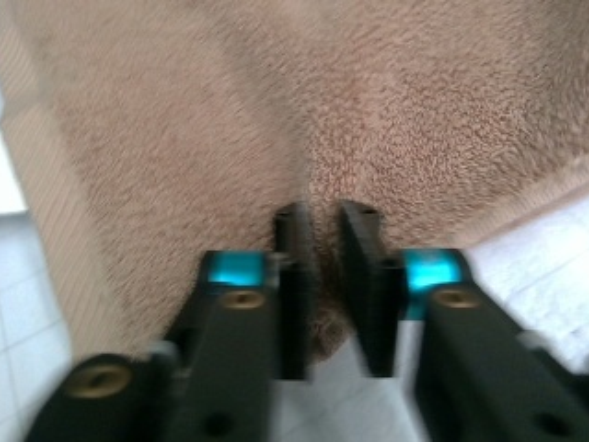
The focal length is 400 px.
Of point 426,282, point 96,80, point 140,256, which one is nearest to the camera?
point 426,282

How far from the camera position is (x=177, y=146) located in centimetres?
12.8

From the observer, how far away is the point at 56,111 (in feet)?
0.465

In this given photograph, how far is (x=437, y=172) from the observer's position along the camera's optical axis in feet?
0.357

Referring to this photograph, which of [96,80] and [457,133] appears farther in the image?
[96,80]

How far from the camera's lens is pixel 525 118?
11.4 cm

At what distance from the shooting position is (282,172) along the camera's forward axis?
0.380 ft

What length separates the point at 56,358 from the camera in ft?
0.353

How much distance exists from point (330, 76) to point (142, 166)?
6.7 centimetres

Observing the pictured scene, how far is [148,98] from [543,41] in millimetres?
133

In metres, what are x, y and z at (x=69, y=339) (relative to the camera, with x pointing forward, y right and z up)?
(0.102, -0.059, -0.031)

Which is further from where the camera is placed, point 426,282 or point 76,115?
point 76,115

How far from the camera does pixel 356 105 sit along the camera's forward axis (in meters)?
0.123

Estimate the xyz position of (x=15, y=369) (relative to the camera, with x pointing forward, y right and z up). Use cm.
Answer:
(11.2, -8.0, -4.3)

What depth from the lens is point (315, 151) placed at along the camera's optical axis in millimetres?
114

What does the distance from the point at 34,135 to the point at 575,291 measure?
17.6 centimetres

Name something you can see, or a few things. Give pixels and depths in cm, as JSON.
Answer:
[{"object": "towel", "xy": [334, 102], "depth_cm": 12.4}]

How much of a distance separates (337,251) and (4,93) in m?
0.150
